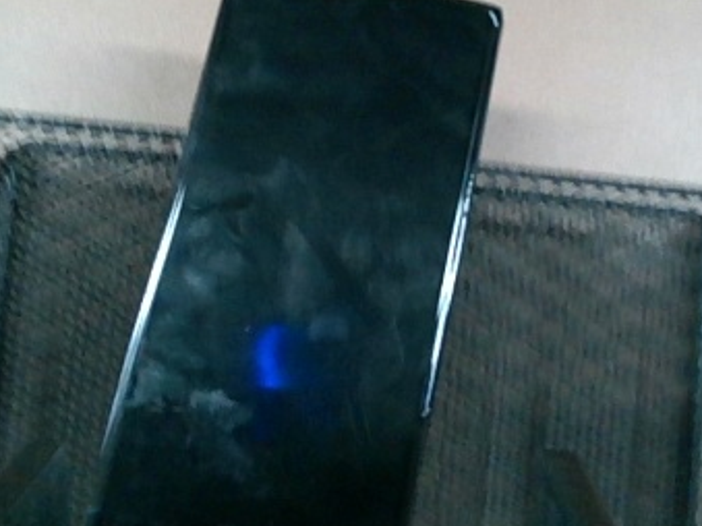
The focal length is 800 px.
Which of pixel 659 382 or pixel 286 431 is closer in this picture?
pixel 286 431

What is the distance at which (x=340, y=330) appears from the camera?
0.172 m

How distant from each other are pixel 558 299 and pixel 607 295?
1.8cm

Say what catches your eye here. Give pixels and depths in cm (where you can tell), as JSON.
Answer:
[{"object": "black mesh basket", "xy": [626, 301]}, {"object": "long black slab phone", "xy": [315, 301], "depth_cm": 17.2}]

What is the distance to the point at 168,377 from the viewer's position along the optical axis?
0.558ft

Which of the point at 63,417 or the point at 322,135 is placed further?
the point at 63,417

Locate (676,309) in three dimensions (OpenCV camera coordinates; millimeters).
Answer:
(115, 16, 284)

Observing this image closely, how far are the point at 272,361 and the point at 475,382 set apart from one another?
124 millimetres

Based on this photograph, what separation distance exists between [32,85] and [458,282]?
16.0 centimetres

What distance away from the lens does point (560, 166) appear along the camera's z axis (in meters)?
0.284

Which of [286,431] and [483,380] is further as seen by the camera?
[483,380]

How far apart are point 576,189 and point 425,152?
123mm

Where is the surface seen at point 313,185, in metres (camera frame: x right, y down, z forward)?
(-0.008, -0.017, 0.173)

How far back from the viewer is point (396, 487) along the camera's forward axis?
0.566ft

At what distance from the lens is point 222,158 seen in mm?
172

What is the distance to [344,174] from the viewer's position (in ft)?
0.569

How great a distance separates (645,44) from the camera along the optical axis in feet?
0.935

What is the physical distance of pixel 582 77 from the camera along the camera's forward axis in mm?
283
